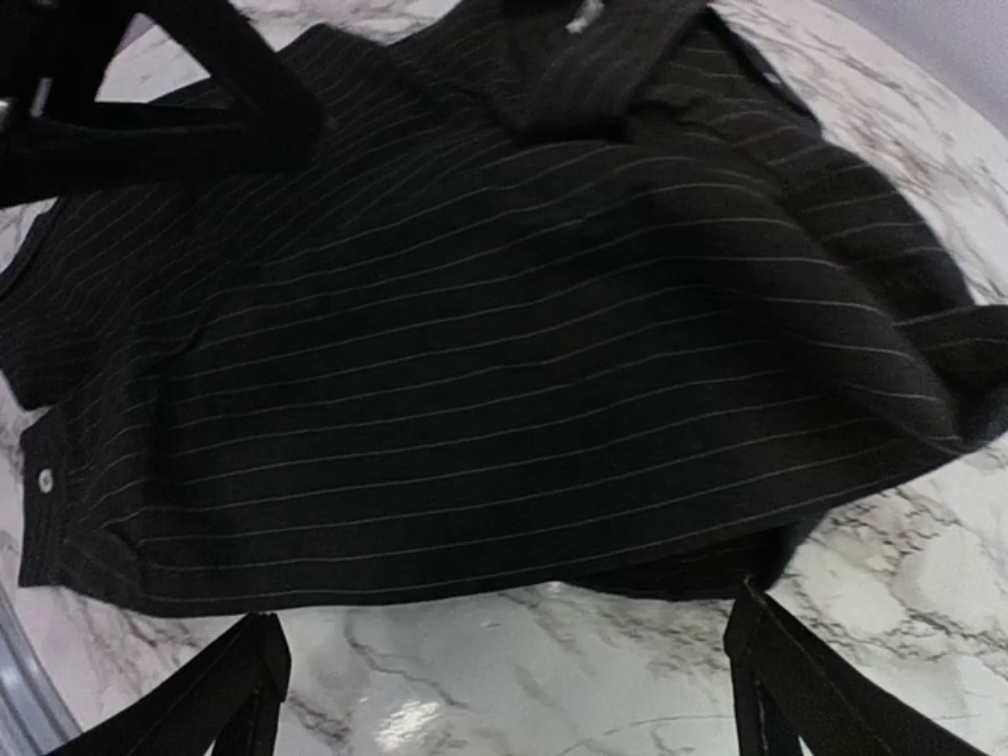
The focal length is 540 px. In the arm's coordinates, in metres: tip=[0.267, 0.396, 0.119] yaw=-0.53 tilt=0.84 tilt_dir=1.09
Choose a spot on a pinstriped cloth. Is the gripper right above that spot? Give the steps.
Pinstriped cloth: at (575, 318)
Where the gripper would land: (510, 615)
Error right in the picture ~ 0.026 m
Error up in the picture ~ 0.101 m
Picture right, in the arm's axes = (cos(yaw), sin(yaw)) = (cos(-0.53), sin(-0.53)) = (0.863, -0.506)
Picture up, in the arm's axes = (-sin(yaw), cos(yaw)) = (0.506, 0.863)
Move = error right * picture right + error up * picture up = 0.026 * (0.863, -0.506) + 0.101 * (0.506, 0.863) = (0.074, 0.074) m
Target = tip + move = (0.267, 0.396) + (0.074, 0.074) = (0.341, 0.470) m
Length of the move = sqrt(0.074**2 + 0.074**2) = 0.105 m
Lined up (within 0.02 m)? 0.105 >= 0.02, so no
